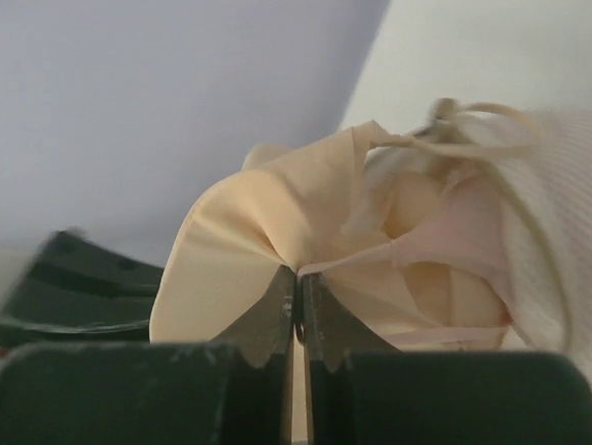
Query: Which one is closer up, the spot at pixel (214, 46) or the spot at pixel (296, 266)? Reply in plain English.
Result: The nearer one is the spot at pixel (296, 266).
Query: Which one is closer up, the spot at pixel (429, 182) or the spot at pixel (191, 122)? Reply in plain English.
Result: The nearer one is the spot at pixel (429, 182).
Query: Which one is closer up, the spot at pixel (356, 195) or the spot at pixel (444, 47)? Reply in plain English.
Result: The nearer one is the spot at pixel (356, 195).
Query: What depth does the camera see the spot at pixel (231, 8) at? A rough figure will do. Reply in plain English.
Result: Around 54 centimetres.
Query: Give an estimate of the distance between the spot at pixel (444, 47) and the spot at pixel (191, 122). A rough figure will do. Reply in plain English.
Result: Looks like 37 centimetres.
